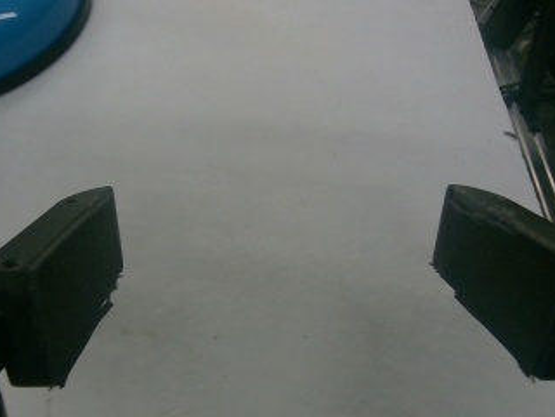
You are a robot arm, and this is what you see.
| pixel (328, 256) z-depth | 5.1 inches |
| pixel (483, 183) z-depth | 6.0 inches |
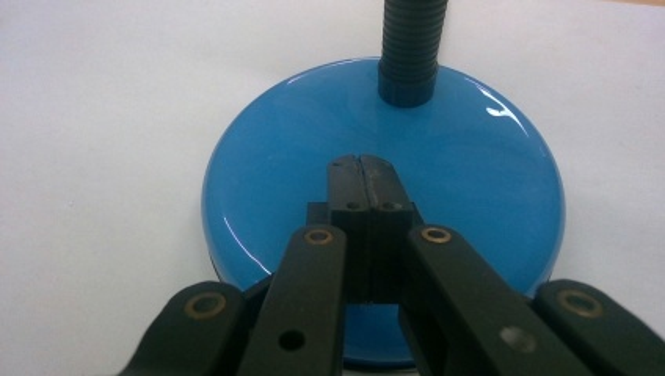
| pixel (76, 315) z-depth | 4.9 inches |
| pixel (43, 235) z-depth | 5.8 inches |
